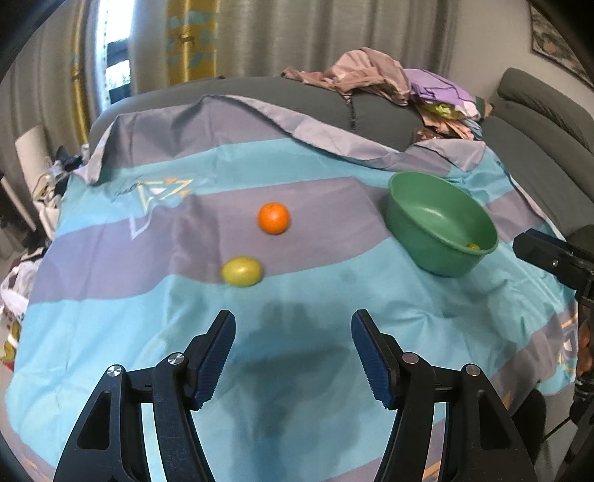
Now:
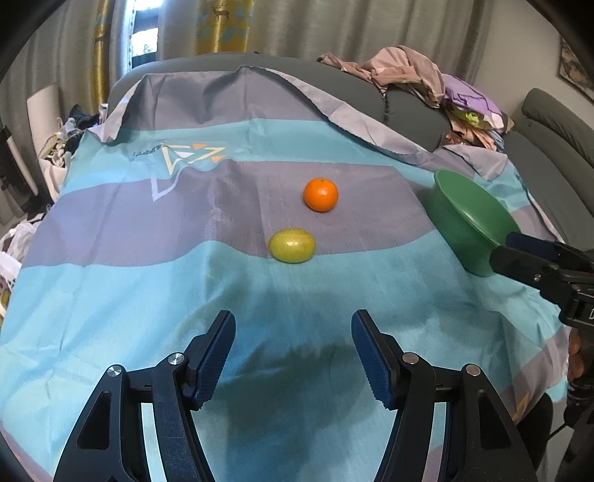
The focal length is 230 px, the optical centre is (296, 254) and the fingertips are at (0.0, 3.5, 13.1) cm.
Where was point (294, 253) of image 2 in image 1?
[240, 279]
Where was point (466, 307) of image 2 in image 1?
[418, 315]
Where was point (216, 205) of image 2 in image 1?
[177, 243]
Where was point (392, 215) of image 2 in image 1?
[346, 228]
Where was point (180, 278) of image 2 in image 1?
[150, 307]
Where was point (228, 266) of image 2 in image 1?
[185, 295]
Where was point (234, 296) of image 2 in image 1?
[190, 320]
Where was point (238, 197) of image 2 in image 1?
[197, 232]
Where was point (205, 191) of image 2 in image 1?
[170, 229]
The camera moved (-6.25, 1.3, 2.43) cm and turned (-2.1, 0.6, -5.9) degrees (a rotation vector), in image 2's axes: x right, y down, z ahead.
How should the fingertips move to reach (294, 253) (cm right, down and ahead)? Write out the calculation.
Same point in image 1: (240, 279)
Lens distortion: small
Without the rotation = (240, 279) rotated by (2.1, -0.6, 5.9) degrees = (236, 265)
Shift in x = 236 - 294 = -58 px
Pixels from centre = 236 - 296 = -60 px
Depth = (focal length * move right - pixels from centre * move ahead) / shift = (230 * (-6.25) - (-60) * 2.43) / (-58) = (-1437.5 - (-145.8)) / (-58) = -1291.7 / (-58) = 22.3 cm
Right of the camera = (x - centre x) * depth / focal length = (294 - 296) * 22.3 / 230 = -0.2 cm
Down from the camera = (y - centre y) * depth / focal length = (253 - 254) * 22.3 / 230 = -0.1 cm
Offset = (right, down, depth) - fingertips = (-0.2, -0.1, 22.3) - (0.0, 3.5, 13.1) = (-0.2, -3.6, 9.2) cm
Is that point where the fingertips would close? no
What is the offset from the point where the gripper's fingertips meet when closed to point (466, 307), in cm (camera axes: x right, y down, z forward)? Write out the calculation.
Same point in image 1: (418, 315)
Lens distortion: too large to triangulate
Depth by eye ≈ 18.8 cm
Right of the camera ≈ 18.0 cm
Down from the camera ≈ 5.7 cm
Offset = (right, down, depth) - fingertips = (18.0, 5.7, 18.8) - (0.0, 3.5, 13.1) = (18.0, 2.2, 5.7) cm
Is that point where the fingertips would close? no
